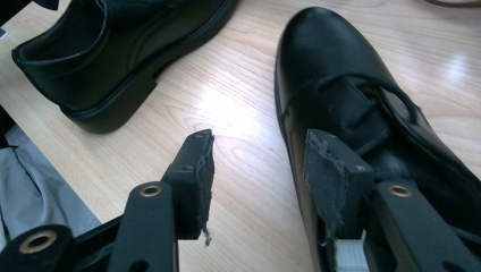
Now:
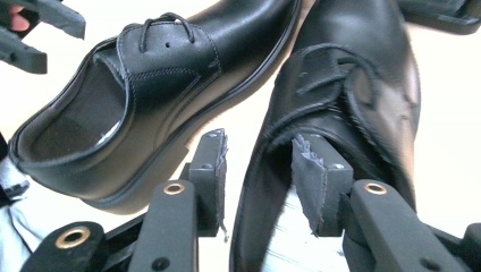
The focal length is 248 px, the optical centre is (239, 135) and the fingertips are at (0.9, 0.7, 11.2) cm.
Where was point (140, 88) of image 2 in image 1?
[114, 11]
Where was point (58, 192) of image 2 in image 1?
[46, 96]
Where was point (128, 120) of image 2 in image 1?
[106, 34]
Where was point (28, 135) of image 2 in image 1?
[27, 50]
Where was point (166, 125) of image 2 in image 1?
[135, 49]
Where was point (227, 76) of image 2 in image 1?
[184, 18]
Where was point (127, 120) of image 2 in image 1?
[105, 34]
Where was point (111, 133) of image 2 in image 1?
[93, 43]
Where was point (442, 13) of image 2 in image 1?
out of view
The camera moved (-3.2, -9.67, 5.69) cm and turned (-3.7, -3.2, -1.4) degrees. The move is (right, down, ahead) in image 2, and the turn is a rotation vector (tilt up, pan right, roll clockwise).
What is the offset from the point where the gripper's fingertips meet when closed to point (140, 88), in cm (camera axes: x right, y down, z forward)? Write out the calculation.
Match in image 1: (114, 11)
Lens distortion: small
Corrected for the turn = (114, 11) rotated by (3.7, 3.2, 1.4) degrees = (130, -9)
Shift in y = -9 - 88 = -97 px
Pixels from centre = -9 - 135 = -144 px
Depth = (focal length * move down - pixels from centre * move ahead) / shift = (248 * (-9.67) - (-144) * 5.69) / (-97) = (-2398.16 - (-819.36)) / (-97) = -1578.8 / (-97) = 16.3 cm
Right of the camera = (x - centre x) * depth / focal length = (140 - 239) * 16.3 / 248 = -6.5 cm
Down from the camera = (y - centre y) * depth / focal length = (88 - 135) * 16.3 / 248 = -3.1 cm
From the fingertips = (right, down, depth) - fingertips = (-6.5, -3.1, 16.3) - (0.9, 0.7, 11.2) = (-7.4, -3.8, 5.1) cm
Would closing now pinch that exact spot? no
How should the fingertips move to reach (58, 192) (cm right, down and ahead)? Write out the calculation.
Match in image 1: (46, 96)
Lens distortion: small
Corrected for the turn = (46, 96) rotated by (3.7, 3.2, 1.4) degrees = (66, 77)
Shift in y = 77 - 192 = -115 px
Pixels from centre = 77 - 135 = -58 px
Depth = (focal length * move down - pixels from centre * move ahead) / shift = (248 * (-9.67) - (-58) * 5.69) / (-115) = (-2398.16 - (-330.02)) / (-115) = -2068.14 / (-115) = 18.0 cm
Right of the camera: about -13.3 cm
Down from the camera: about 4.2 cm
From the fingertips = (right, down, depth) - fingertips = (-13.3, 4.2, 18.0) - (0.9, 0.7, 11.2) = (-14.2, 3.5, 6.8) cm
Would closing now pinch that exact spot? no
